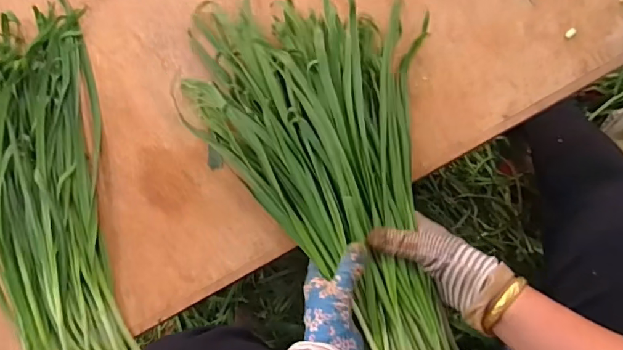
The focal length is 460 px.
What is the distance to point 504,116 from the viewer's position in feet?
1.667

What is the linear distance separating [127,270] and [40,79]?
0.277 m

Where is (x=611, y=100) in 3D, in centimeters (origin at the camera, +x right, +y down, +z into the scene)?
(55.2, -13.6, 85.5)

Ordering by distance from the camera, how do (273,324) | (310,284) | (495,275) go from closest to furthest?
(495,275) < (310,284) < (273,324)

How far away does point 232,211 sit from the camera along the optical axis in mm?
533

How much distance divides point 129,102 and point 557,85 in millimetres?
504

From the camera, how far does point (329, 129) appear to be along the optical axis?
46.9 cm

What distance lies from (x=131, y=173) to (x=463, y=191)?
1.750 feet

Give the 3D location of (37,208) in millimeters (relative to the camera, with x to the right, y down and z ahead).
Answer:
(-317, 40, 531)

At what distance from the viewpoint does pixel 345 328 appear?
41.9cm

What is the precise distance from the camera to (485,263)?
41.4cm

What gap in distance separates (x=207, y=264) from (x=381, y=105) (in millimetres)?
263

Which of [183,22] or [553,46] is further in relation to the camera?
[183,22]

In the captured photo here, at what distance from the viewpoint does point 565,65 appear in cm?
51.0

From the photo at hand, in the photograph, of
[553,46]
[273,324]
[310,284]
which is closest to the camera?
[310,284]

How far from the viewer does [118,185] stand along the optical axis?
0.567 m

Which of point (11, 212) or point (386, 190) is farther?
point (11, 212)

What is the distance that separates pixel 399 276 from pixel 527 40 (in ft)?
1.003

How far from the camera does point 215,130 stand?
0.524m

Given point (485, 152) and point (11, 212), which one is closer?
point (11, 212)

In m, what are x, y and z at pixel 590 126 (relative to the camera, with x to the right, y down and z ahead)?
(0.398, -0.068, 0.659)

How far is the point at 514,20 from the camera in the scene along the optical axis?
53.1cm

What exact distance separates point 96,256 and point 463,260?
0.405 meters
